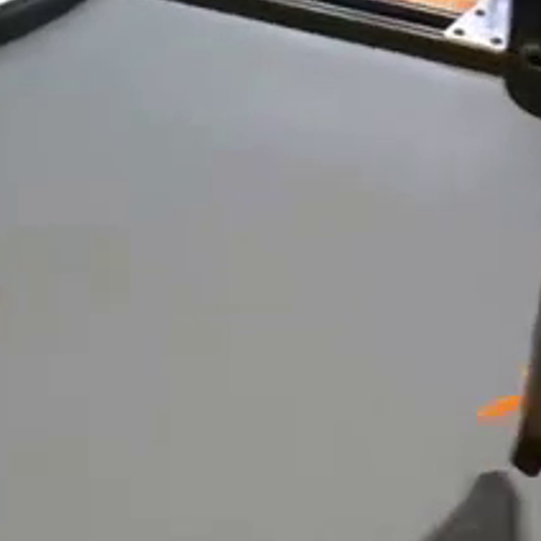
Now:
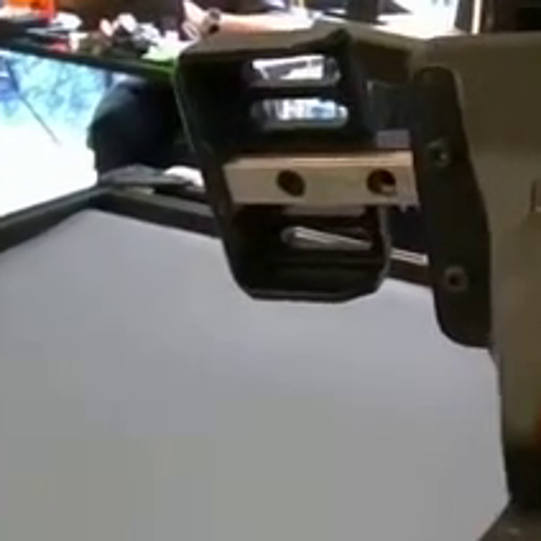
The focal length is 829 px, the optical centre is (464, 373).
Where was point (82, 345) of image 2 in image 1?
[102, 128]
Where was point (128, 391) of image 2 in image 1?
[144, 172]
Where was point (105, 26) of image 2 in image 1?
out of view
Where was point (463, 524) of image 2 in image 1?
[451, 297]
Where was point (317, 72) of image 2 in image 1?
out of view
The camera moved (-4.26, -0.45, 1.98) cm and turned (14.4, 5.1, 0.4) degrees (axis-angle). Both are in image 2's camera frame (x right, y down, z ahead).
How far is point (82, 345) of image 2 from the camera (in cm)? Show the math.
Match in image 1: (102, 128)
Lens distortion: small
With the camera's turn undone = (102, 128) rotated by (-14.4, -5.1, -0.4) degrees = (26, 340)
Parallax in x = 26 − 82 = -56 px
Pixels from centre = 26 − 464 = -438 px
Depth = (focal length × move right − pixels from centre × move ahead) ÷ parallax = (829 × (-4.26) − (-438) × 1.98) ÷ (-56) = (-3531.54 − (-867.24)) ÷ (-56) = -2664.3 ÷ (-56) = 47.6 cm
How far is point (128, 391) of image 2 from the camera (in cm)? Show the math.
Match in image 1: (144, 172)
Lens distortion: small
With the camera's turn undone = (144, 172) rotated by (-14.4, -5.1, -0.4) degrees = (66, 383)
Parallax in x = 66 − 128 = -62 px
Pixels from centre = 66 − 464 = -398 px
Depth = (focal length × move right − pixels from centre × move ahead) ÷ parallax = (829 × (-4.26) − (-398) × 1.98) ÷ (-62) = (-3531.54 − (-788.04)) ÷ (-62) = -2743.5 ÷ (-62) = 44.2 cm
